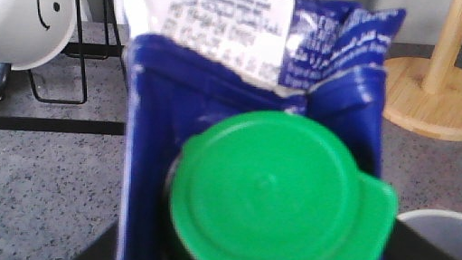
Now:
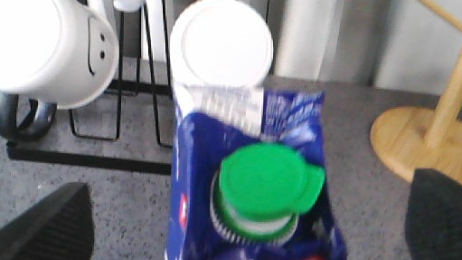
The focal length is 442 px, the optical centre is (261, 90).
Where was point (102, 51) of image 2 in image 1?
[56, 2]
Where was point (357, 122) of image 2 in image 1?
hidden
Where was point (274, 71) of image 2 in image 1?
hidden
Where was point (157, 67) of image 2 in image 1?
hidden
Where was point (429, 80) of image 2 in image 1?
[425, 32]
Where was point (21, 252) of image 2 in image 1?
on the gripper
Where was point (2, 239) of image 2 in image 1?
on the gripper
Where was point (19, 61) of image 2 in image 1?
out of view
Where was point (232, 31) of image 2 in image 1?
out of view
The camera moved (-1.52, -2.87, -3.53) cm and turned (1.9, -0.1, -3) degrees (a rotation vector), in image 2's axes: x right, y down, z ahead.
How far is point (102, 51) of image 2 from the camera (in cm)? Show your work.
Match in image 1: (56, 2)
Lens distortion: small
With the camera's turn undone = (56, 2) rotated by (-1.9, 0.1, 3) degrees = (63, 7)
Parallax in y = 7 - 51 = -44 px
Pixels from centre = 7 - 90 = -83 px
Depth = (focal length * move down - pixels from centre * move ahead) / parallax = (442 * (-2.87) - (-83) * (-3.53)) / (-44) = (-1268.54 - 292.99) / (-44) = -1561.53 / (-44) = 35.5 cm
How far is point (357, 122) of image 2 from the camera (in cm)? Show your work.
Match in image 1: hidden, so can't triangulate
Depth ~ 53.4 cm
